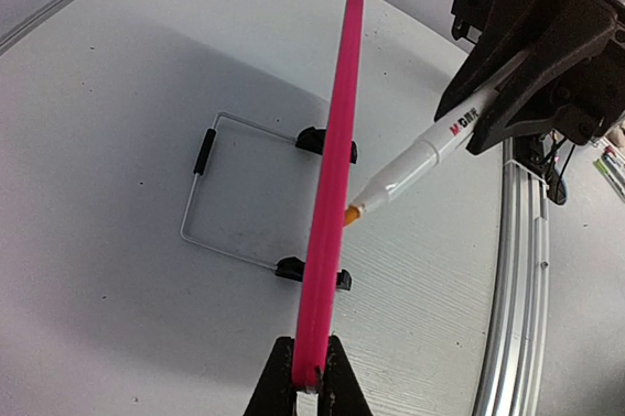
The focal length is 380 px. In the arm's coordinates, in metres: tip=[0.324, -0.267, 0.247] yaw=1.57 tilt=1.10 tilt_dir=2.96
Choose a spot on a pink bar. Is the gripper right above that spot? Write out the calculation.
Pink bar: at (326, 226)
Spot straight below the gripper: (219, 375)
Gap right in the picture ≈ -0.010 m, ignoring height (the point only appears right of the landing spot because of the viewpoint)
Gap up in the picture ≈ 0.021 m
Picture right, in the arm's axes = (cos(yaw), sin(yaw)) = (cos(1.57), sin(1.57)) = (0.001, 1.000)
Picture up, in the arm's axes = (-sin(yaw), cos(yaw)) = (-1.000, 0.001)
Move = gap right · picture right + gap up · picture up = -0.010 · (0.001, 1.000) + 0.021 · (-1.000, 0.001) = (-0.021, -0.010) m
New position = tip + move = (0.324, -0.267) + (-0.021, -0.010) = (0.303, -0.277) m
Length of the move = √((-0.021)² + (-0.010)²) = 0.023 m
Lined up (within 0.02 m)? 0.023 ≥ 0.02, so no
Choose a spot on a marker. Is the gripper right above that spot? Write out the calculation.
Marker: at (432, 148)
Spot straight below the gripper: (219, 375)
Gap right in the picture ≈ 0.021 m
Gap up in the picture ≈ 0.048 m
Picture right, in the arm's axes = (cos(yaw), sin(yaw)) = (cos(1.57), sin(1.57)) = (0.001, 1.000)
Picture up, in the arm's axes = (-sin(yaw), cos(yaw)) = (-1.000, 0.001)
Move = gap right · picture right + gap up · picture up = 0.021 · (0.001, 1.000) + 0.048 · (-1.000, 0.001) = (-0.048, 0.021) m
New position = tip + move = (0.324, -0.267) + (-0.048, 0.021) = (0.276, -0.246) m
Length of the move = √((-0.048)² + 0.021²) = 0.052 m
Lined up (within 0.02 m)? 0.052 ≥ 0.02, so no
